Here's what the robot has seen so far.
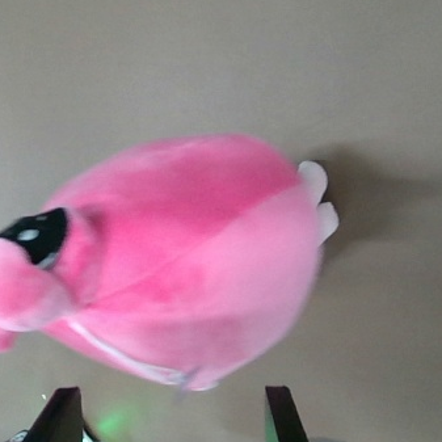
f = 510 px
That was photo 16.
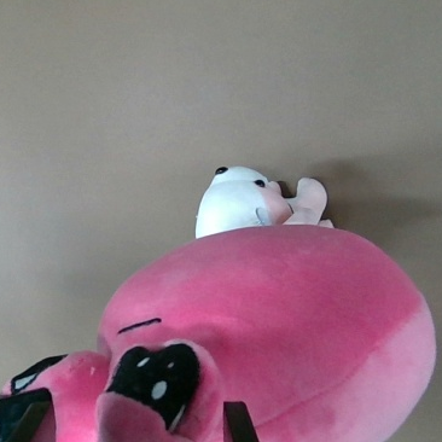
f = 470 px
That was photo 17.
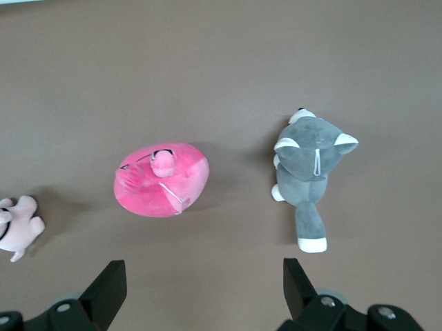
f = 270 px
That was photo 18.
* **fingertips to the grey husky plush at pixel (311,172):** Right: 6.6 inches; up: 0.5 inches; forward: 12.1 inches.
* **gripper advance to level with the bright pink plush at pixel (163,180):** 11.8 inches.
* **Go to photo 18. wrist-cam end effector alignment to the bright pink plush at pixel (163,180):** Left: 3.5 inches; up: 0.0 inches.
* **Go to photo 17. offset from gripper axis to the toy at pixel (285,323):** Right: 2.5 inches; up: 0.9 inches.
